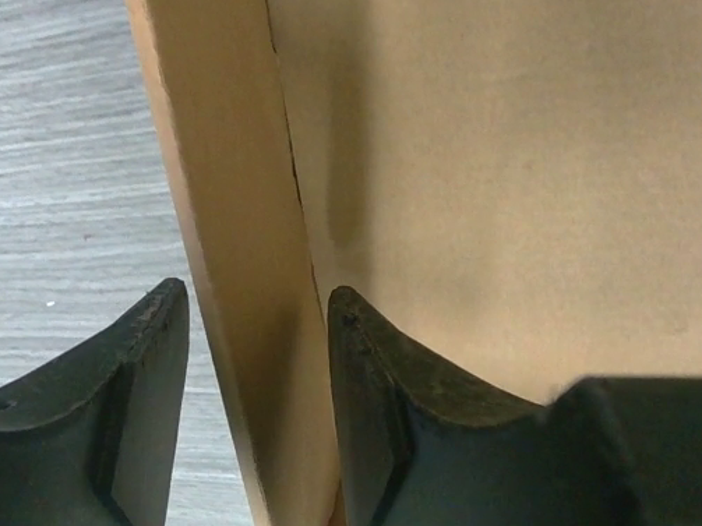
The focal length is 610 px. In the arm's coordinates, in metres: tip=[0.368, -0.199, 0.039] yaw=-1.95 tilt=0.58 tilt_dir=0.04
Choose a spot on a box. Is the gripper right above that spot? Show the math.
Box: at (501, 85)
Spot straight below the gripper: (254, 293)
Offset right in the picture: about 0.053 m
Offset up in the picture: about 0.050 m
Picture right, in the arm's axes = (cos(yaw), sin(yaw)) = (cos(-1.95), sin(-1.95)) = (-0.370, -0.929)
Picture up, in the arm's axes = (-sin(yaw), cos(yaw)) = (0.929, -0.370)
Move = offset right * picture right + offset up * picture up = 0.053 * (-0.370, -0.929) + 0.050 * (0.929, -0.370) = (0.027, -0.068) m
New position = tip + move = (0.368, -0.199) + (0.027, -0.068) = (0.395, -0.267) m
Length of the move = sqrt(0.027^2 + (-0.068)^2) = 0.073 m
Lined up (within 0.02 m)? 0.073 >= 0.02, so no
